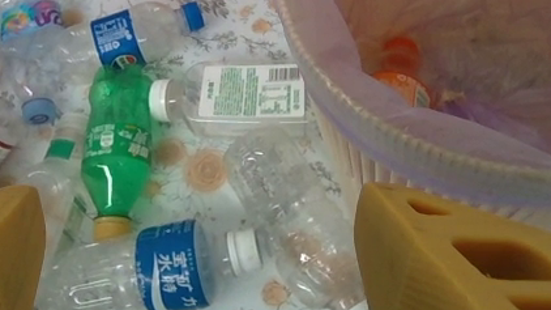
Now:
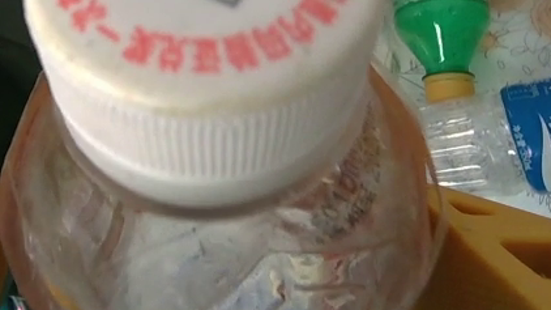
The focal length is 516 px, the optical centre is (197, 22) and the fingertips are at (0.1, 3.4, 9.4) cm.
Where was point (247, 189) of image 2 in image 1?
out of view
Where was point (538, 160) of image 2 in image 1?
[149, 289]
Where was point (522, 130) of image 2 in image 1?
[142, 265]
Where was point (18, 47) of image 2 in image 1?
out of view
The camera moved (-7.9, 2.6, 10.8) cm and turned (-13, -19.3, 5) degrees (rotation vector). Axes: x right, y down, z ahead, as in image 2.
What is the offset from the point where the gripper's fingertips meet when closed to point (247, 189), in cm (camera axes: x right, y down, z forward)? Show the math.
In image 1: out of view, so can't triangulate
Depth by eye ≈ 5.7 cm
Right of the camera = (x - centre x) · depth / focal length = (247 - 197) · 5.7 / 516 = 0.6 cm
Down from the camera = (y - centre y) · depth / focal length = (189 - 22) · 5.7 / 516 = 1.8 cm
Offset = (right, down, depth) - fingertips = (0.6, 1.8, 5.7) - (0.1, 3.4, 9.4) = (0.5, -1.6, -3.7) cm
Would the fingertips close on that exact spot? no
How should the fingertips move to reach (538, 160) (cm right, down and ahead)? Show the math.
In image 1: (149, 289)
Lens distortion: small
Corrected for the turn = (149, 289) rotated by (13, 19.3, -5) degrees = (340, 155)
Parallax in x = 340 - 538 = -198 px
Pixels from centre = 340 - 197 = 143 px
Depth = (focal length · move right - pixels from centre · move ahead) / parallax = (516 · (-7.9) - 143 · 10.8) / (-198) = (-4076.4 - 1544.4) / (-198) = -5620.8 / (-198) = 28.4 cm
Right of the camera ≈ 19.0 cm
Down from the camera ≈ 7.7 cm
Offset = (right, down, depth) - fingertips = (19.0, 7.7, 28.4) - (0.1, 3.4, 9.4) = (18.9, 4.3, 19.0) cm
Would the fingertips close on that exact spot? no
